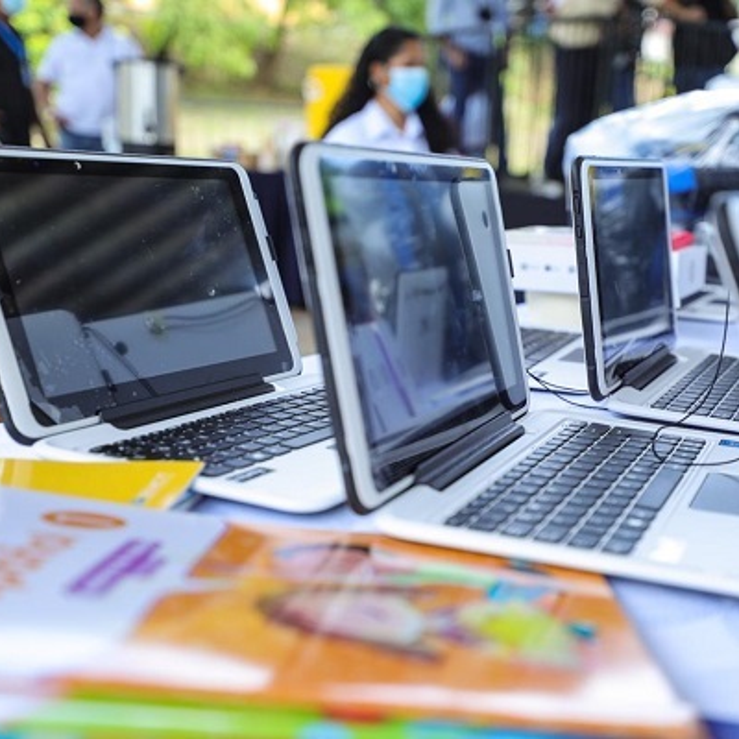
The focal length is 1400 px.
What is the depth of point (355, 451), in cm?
66.4
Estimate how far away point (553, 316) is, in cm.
125.2
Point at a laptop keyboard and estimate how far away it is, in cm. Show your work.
Pixel: (584, 488)
Endpoints: (448, 523), (701, 449)
Size in pixels = sqrt((701 - 448)^2 + (523 - 449)^2) = 264 px
True size ≈ 13.4 cm
Distance = focal length * true size / size in pixels = 1400 * 13.4 / 264 = 71.1 cm
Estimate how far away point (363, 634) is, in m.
0.554
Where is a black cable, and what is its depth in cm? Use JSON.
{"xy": [719, 363], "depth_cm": 101.7}
